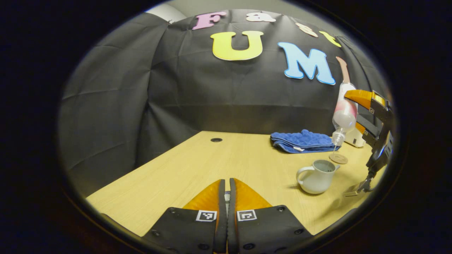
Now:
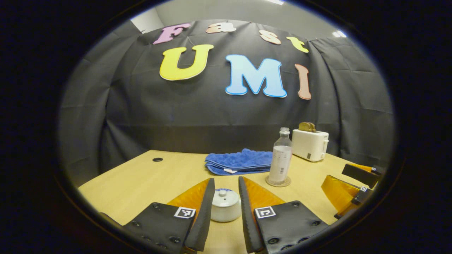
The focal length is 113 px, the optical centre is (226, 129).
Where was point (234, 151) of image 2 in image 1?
[294, 131]
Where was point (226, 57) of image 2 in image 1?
[278, 43]
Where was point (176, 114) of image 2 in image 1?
[237, 93]
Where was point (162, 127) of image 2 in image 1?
[221, 106]
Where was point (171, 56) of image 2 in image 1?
[221, 39]
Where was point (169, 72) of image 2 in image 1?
[224, 52]
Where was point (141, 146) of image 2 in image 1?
[191, 128]
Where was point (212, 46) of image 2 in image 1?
[261, 32]
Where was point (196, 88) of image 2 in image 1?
[255, 69]
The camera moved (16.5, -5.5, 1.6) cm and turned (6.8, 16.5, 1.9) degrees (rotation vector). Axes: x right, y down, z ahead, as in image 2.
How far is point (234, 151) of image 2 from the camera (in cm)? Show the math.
In image 1: (294, 131)
Lens distortion: too large to triangulate
Depth ≈ 65.3 cm
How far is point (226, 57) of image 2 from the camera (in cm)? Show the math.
In image 1: (278, 43)
Lens distortion: too large to triangulate
Depth ≈ 60.3 cm
